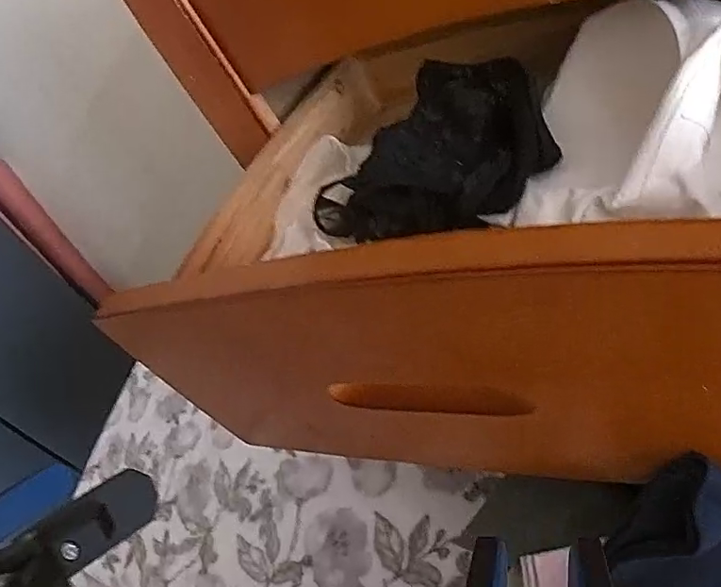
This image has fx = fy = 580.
Let me know whether the point at (x=74, y=199) is farther from the camera than 200 centimetres. Reply YES or NO.
Answer:
NO
What's the depth of the point at (x=682, y=561) in this frame?
Answer:
The depth is 20 centimetres.
Can you estimate how far the point at (x=434, y=52) is from the point at (x=343, y=467)?
Answer:
36 centimetres
What's the 3D distance the point at (x=450, y=253) to the point at (x=682, y=561)?
Answer:
~17 centimetres
Is the point at (x=710, y=549) in excess of 29 centimetres from the lens? Reply YES or NO.
Answer:
NO
Find the depth of the point at (x=450, y=253).
Answer:
Around 17 centimetres.
How far back from the lens is the point at (x=434, y=52)?
Answer:
45 centimetres.
Distance, the point at (x=710, y=549) to the point at (x=283, y=531)?
Answer:
That's roughly 38 centimetres.
